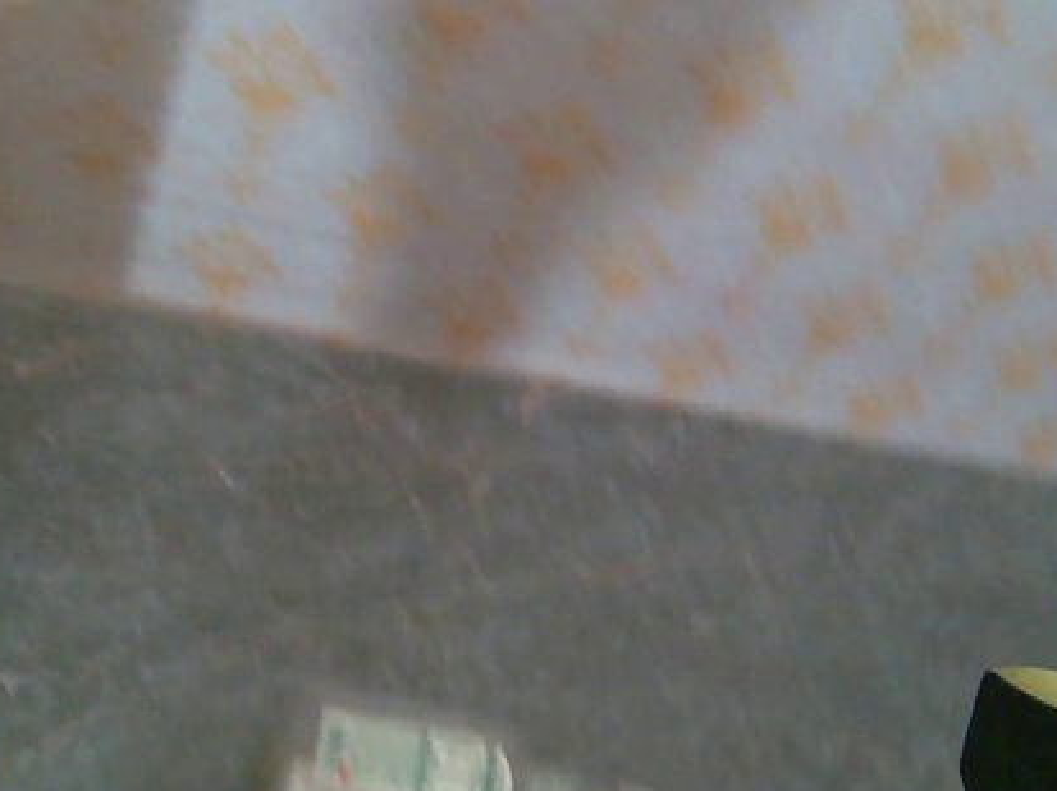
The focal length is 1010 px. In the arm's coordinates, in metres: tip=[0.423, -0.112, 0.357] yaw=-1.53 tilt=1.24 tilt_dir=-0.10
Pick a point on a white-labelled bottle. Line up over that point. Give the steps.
White-labelled bottle: at (421, 779)
Going straight down, the gripper lands: below the picture
Offset right in the picture ~ 0.085 m
Offset up in the picture ~ 0.107 m
Picture right, in the arm's axes = (cos(yaw), sin(yaw)) = (cos(-1.53), sin(-1.53)) = (0.041, -0.999)
Picture up, in the arm's axes = (-sin(yaw), cos(yaw)) = (0.999, 0.041)
Move = offset right * picture right + offset up * picture up = 0.085 * (0.041, -0.999) + 0.107 * (0.999, 0.041) = (0.110, -0.081) m
Goal = tip + move = (0.423, -0.112) + (0.110, -0.081) = (0.533, -0.193) m
Distance to move = sqrt(0.110**2 + (-0.081)**2) = 0.137 m
Lined up already (within 0.02 m)? 0.137 >= 0.02, so no
